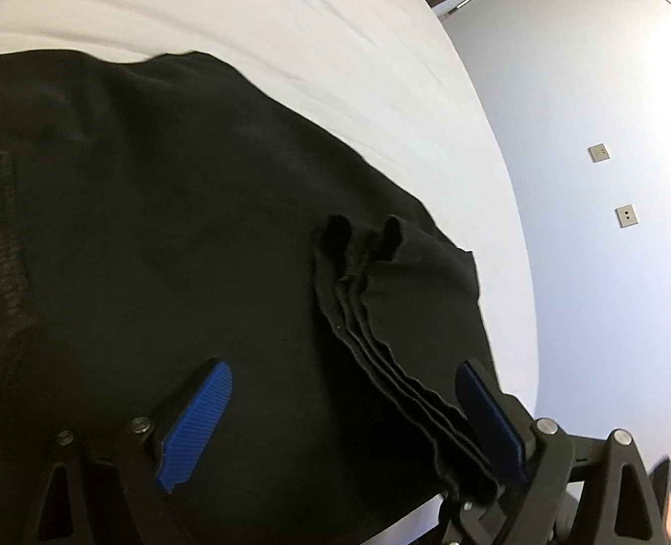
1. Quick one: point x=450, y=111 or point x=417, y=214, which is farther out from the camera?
point x=450, y=111
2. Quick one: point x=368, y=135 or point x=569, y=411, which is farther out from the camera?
point x=569, y=411
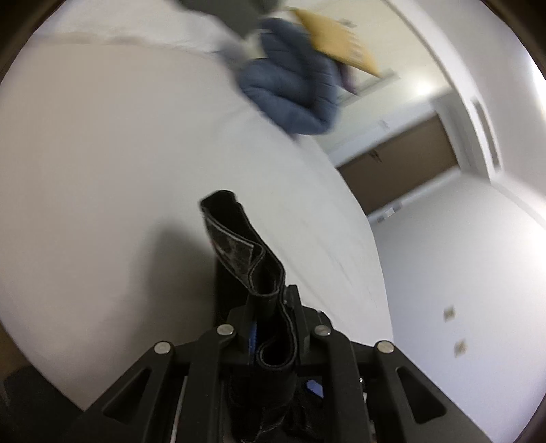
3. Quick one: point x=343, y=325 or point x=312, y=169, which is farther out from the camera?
point x=312, y=169
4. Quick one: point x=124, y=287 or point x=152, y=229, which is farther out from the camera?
point x=152, y=229
